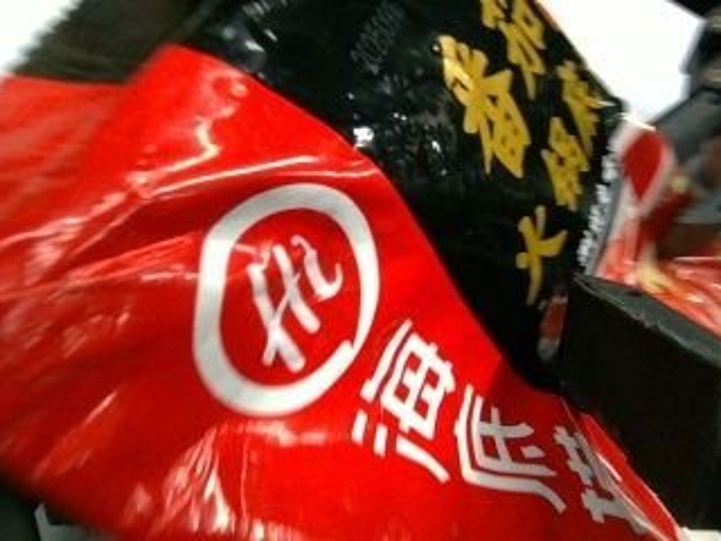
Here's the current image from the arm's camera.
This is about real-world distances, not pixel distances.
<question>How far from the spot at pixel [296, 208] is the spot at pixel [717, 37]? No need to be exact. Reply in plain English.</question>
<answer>The distance from the spot at pixel [717, 37] to the spot at pixel [296, 208] is 0.17 metres.</answer>
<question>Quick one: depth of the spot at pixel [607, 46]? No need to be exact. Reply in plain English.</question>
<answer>The spot at pixel [607, 46] sits 0.31 metres from the camera.</answer>
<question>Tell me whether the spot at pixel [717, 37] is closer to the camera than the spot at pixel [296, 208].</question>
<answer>No.</answer>
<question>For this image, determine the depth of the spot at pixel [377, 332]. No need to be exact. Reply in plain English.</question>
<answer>Relative to the camera, the spot at pixel [377, 332] sits at a depth of 0.07 metres.</answer>
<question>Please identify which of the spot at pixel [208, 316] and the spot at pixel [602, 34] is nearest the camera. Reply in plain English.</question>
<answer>Of the spot at pixel [208, 316] and the spot at pixel [602, 34], the shallower in depth is the spot at pixel [208, 316].</answer>
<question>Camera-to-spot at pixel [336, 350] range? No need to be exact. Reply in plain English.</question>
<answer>The distance from the camera to the spot at pixel [336, 350] comes out to 0.07 metres.</answer>
